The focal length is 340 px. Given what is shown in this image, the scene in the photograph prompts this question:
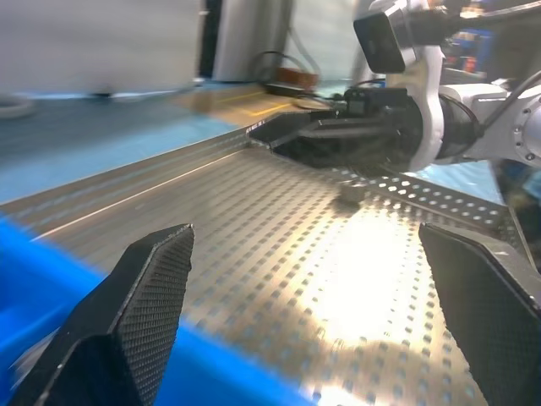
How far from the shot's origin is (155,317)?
0.07 meters

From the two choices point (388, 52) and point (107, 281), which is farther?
point (388, 52)

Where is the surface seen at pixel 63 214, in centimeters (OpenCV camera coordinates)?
(-18.4, 1.0, 29.5)

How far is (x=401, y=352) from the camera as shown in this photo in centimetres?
23.3

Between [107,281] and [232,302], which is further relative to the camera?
[232,302]

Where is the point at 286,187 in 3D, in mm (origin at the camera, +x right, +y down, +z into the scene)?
(22, -21, 455)

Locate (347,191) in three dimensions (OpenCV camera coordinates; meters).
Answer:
(0.103, -0.015, 0.437)

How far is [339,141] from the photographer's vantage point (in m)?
0.22

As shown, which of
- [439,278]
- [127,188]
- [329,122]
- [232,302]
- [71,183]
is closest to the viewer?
[439,278]

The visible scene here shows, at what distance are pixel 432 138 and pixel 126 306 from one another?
228 mm

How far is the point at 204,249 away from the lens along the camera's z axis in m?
0.30

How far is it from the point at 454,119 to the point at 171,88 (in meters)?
0.72

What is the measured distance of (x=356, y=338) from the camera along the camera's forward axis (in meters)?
0.24

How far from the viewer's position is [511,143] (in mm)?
260

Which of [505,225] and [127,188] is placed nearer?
[127,188]

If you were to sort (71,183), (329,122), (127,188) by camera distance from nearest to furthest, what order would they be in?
1. (329,122)
2. (71,183)
3. (127,188)

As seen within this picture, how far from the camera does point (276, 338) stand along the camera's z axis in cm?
22.7

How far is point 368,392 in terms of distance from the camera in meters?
0.20

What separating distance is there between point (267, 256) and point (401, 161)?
145 millimetres

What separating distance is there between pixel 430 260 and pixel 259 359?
149mm

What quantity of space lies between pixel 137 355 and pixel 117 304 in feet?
0.04

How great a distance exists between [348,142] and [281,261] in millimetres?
135

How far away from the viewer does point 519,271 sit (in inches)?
2.73
